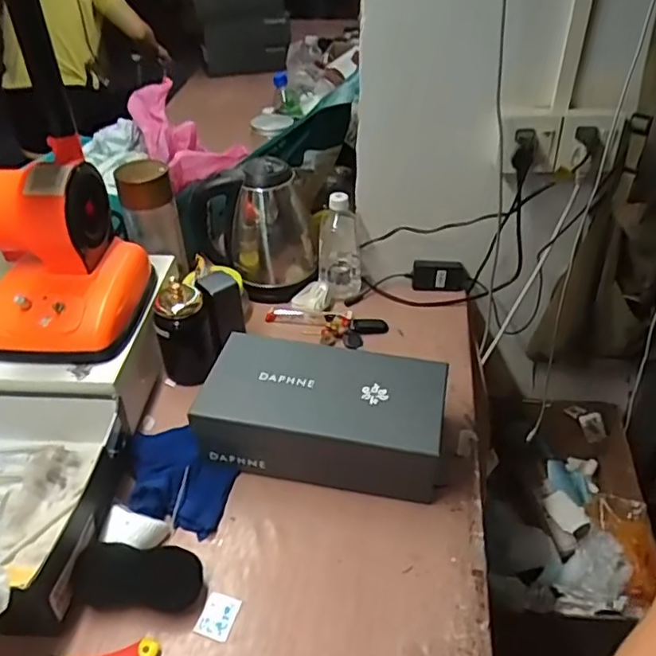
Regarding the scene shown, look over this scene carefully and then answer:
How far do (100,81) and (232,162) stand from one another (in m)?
1.211

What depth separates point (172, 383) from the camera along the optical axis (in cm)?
90.1

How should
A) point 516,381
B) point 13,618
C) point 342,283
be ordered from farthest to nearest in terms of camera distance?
point 516,381
point 342,283
point 13,618

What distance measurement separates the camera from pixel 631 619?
919 mm

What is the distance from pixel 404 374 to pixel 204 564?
0.325m

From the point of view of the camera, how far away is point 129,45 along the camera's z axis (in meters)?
2.039

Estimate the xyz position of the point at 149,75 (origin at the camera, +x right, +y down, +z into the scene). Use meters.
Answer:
(-0.631, -0.892, 2.137)

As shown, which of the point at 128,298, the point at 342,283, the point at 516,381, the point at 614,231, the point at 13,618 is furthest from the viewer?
the point at 516,381

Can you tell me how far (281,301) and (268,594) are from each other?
51.1 cm

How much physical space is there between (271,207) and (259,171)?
72 mm

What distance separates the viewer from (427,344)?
96.4 centimetres

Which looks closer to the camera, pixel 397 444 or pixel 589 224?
pixel 397 444

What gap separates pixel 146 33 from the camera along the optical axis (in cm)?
191.3

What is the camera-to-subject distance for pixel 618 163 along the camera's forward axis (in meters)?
0.970

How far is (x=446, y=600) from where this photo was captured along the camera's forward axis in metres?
0.640

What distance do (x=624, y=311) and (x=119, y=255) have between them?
833 millimetres

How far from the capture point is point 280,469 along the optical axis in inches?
30.04

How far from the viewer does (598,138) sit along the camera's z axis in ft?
3.017

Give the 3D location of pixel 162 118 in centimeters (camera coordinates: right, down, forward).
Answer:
(-28.6, -36.3, 104.8)

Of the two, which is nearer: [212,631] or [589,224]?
[212,631]

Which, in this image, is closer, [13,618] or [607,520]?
[13,618]

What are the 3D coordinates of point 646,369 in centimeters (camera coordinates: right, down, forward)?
(56.5, 7.4, 107.5)

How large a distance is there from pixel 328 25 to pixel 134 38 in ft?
2.126
